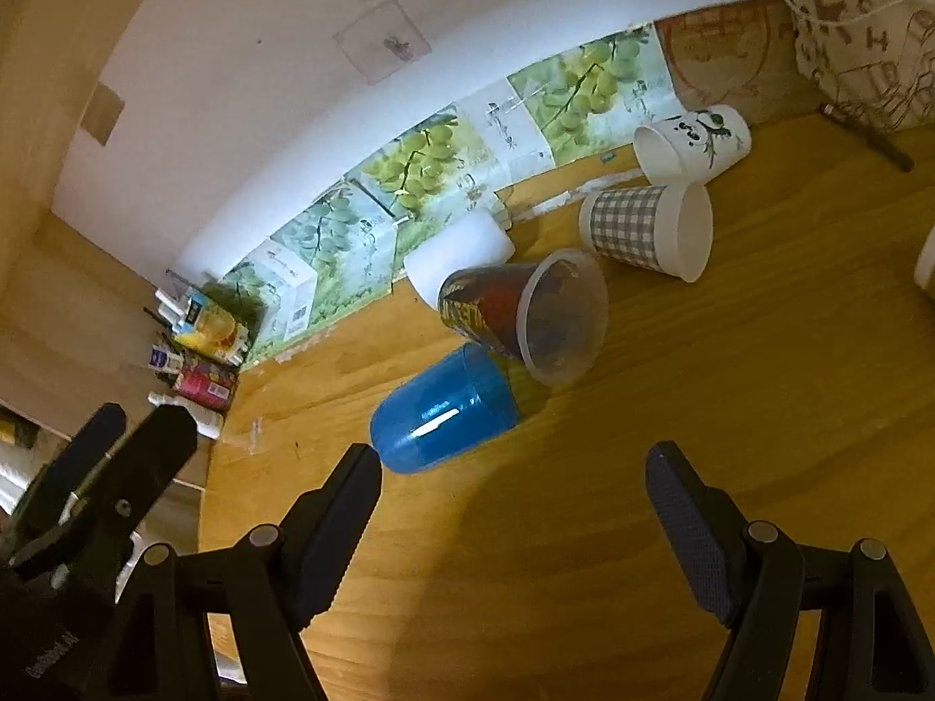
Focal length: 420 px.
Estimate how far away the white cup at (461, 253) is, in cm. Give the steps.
Actual span ≈ 9.0 cm
Endpoints: (414, 288), (500, 226)
Span in the image = √((500 − 414)² + (288 − 226)²) = 106 px
Distance = focal length × actual span ÷ span in the image = 420 × 9.0 ÷ 106 = 35.7 cm
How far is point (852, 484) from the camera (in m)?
0.18
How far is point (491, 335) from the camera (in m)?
0.28
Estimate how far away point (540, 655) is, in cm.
21.7
